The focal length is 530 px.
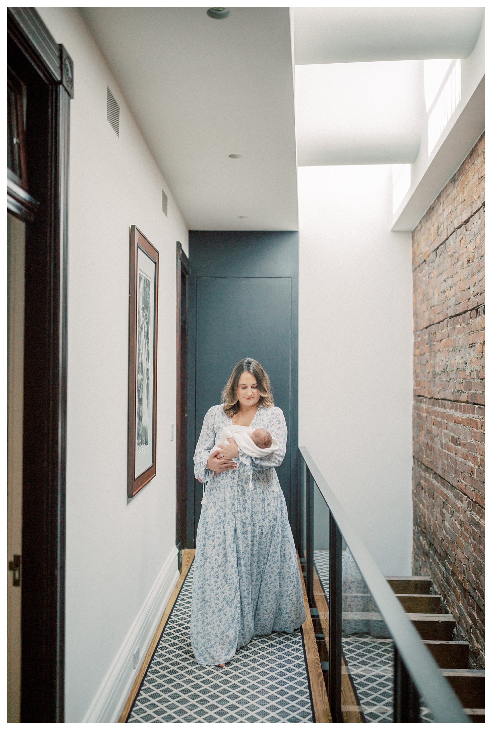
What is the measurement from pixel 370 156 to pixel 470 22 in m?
1.40

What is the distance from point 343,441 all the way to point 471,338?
6.76 ft

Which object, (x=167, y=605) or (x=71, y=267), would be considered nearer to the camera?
(x=71, y=267)

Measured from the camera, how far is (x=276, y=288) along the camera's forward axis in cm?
480

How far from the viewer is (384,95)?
12.1 ft

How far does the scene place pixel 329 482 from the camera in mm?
4816

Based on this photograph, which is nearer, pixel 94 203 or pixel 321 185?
pixel 94 203

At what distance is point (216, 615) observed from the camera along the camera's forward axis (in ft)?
9.00

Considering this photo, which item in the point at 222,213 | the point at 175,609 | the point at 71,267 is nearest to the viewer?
the point at 71,267

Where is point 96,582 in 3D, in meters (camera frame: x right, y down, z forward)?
(-0.56, 0.82, 2.00)

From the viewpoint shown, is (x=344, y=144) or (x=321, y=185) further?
(x=321, y=185)

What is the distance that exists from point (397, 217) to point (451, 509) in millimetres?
2409

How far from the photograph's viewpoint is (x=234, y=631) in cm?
277

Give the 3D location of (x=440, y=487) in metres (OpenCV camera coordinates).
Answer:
(1.35, 0.85, 3.70)

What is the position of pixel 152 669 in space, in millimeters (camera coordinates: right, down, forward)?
(-469, 1523, 2656)

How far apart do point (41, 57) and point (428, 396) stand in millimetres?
3510

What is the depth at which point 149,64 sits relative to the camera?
213cm

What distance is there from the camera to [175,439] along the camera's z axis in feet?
13.1

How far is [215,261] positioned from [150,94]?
2440 millimetres

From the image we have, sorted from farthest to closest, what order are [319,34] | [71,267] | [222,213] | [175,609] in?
1. [222,213]
2. [175,609]
3. [319,34]
4. [71,267]

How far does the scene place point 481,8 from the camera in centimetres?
243

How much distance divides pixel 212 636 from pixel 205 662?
0.42 ft

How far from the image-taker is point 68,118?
66.0 inches
